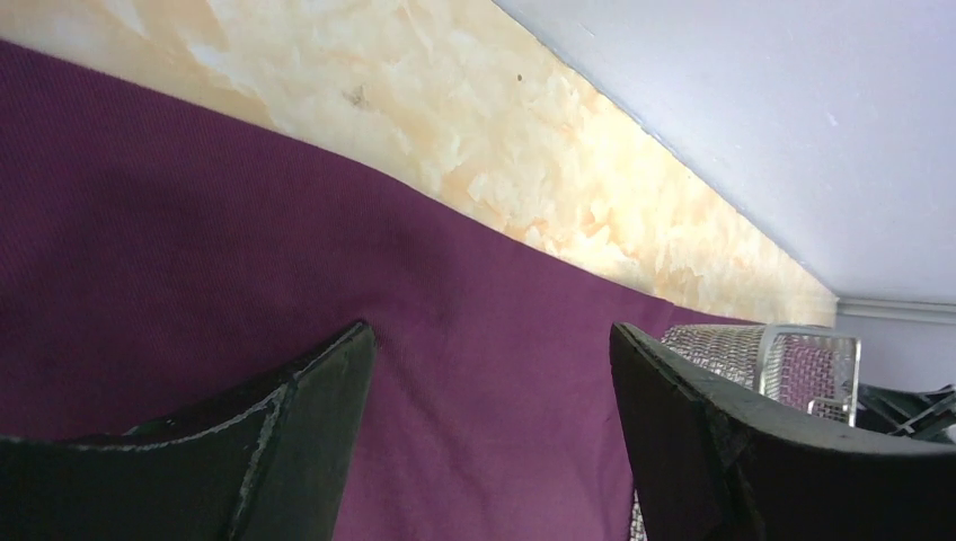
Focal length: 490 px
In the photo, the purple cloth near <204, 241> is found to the left of the gripper.
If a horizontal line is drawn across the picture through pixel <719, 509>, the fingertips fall above it.
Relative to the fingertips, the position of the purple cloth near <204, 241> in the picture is higher.
